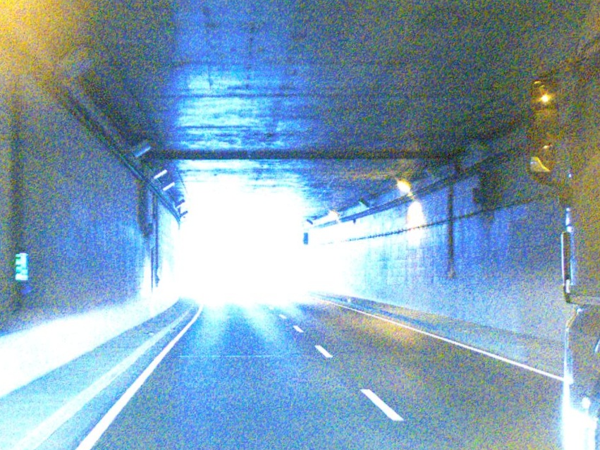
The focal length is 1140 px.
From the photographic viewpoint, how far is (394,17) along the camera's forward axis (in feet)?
48.7

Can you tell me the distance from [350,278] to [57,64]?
141 ft

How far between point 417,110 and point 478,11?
8.89 meters

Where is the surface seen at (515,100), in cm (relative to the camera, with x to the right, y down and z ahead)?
(415, -229, 2235)

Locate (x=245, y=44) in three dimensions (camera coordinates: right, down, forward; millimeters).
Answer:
(-786, -2463, 16458)

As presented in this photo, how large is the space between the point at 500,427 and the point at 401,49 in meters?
7.05

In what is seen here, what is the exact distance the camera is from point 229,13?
47.4 feet

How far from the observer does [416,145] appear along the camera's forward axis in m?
30.1

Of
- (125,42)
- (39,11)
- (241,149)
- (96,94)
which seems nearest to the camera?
(39,11)

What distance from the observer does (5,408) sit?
11.4m

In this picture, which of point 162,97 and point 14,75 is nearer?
point 14,75

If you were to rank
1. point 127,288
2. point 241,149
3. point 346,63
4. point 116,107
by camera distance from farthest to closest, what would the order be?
point 241,149 > point 127,288 > point 116,107 > point 346,63

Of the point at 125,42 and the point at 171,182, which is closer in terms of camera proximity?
the point at 125,42

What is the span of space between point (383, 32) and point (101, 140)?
7.72 m

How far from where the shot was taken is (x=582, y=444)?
7617 millimetres

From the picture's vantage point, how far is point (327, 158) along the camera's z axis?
32.5 meters

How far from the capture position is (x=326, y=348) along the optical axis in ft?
76.8

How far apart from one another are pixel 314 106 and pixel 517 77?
469 centimetres

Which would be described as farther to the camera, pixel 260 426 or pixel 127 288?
pixel 127 288

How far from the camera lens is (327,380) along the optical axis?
53.9 ft

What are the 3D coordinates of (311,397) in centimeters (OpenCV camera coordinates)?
(14, 205, 1413)

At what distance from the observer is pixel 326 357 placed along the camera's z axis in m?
20.5

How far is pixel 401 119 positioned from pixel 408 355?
5919mm
